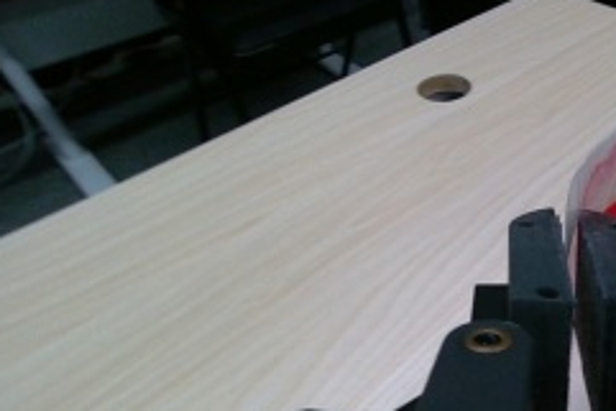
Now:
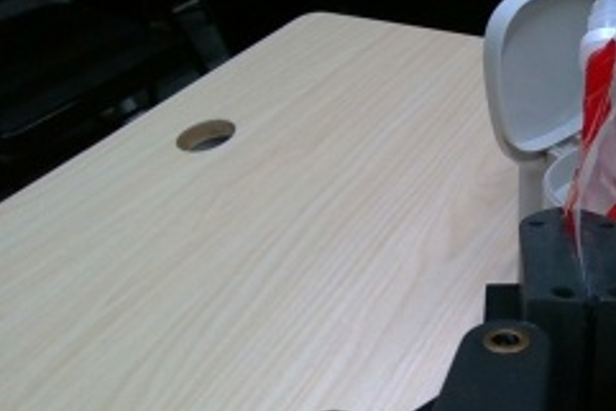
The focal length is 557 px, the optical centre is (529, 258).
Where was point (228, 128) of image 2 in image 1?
[462, 85]
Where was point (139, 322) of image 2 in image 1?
[379, 251]
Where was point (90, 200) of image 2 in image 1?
[340, 127]
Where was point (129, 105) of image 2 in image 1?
[324, 50]
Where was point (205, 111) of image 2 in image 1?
[443, 65]
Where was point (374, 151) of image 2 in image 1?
[604, 136]
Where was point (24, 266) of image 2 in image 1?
[284, 175]
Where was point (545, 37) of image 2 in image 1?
out of view
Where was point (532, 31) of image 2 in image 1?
out of view
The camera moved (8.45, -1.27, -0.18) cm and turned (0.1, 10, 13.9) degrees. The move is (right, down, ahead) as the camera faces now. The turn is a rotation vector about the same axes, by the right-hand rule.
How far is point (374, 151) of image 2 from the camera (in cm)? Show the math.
In image 1: (604, 136)
Lens distortion: small
Without the rotation = (604, 136) rotated by (-0.1, -10, -13.9) degrees = (476, 135)
Disparity in x = 476 - 374 = 102 px
Pixels from centre = 476 - 529 = -53 px
Depth = (focal length * move right - pixels from centre * move ahead) / disparity = (557 * 8.45 - (-53) * (-0.18)) / 102 = (4706.65 - 9.54) / 102 = 4697.11 / 102 = 46.1 cm
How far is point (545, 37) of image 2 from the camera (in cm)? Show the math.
In image 1: out of view, so can't triangulate
Estimated depth: about 24.5 cm
